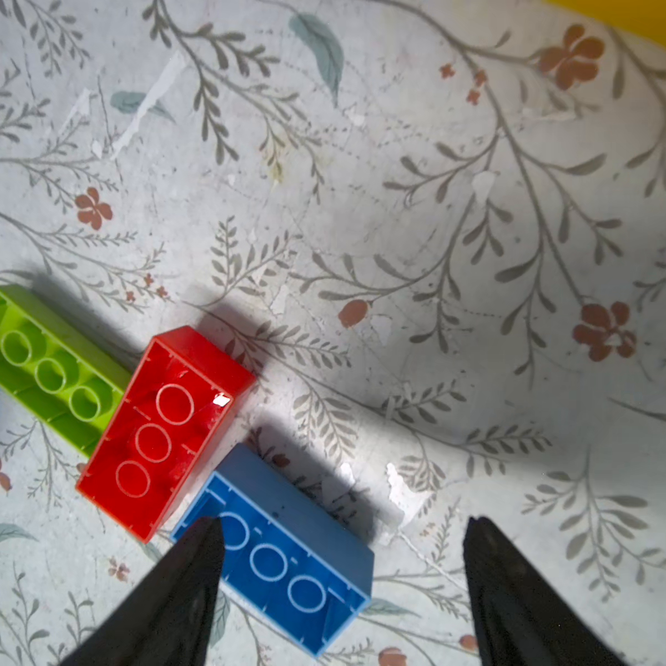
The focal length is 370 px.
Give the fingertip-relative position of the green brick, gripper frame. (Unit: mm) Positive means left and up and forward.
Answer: [118, 19, 55]
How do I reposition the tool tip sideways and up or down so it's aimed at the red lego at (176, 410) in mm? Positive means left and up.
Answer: [57, 10]
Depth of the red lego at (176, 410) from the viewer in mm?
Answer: 123
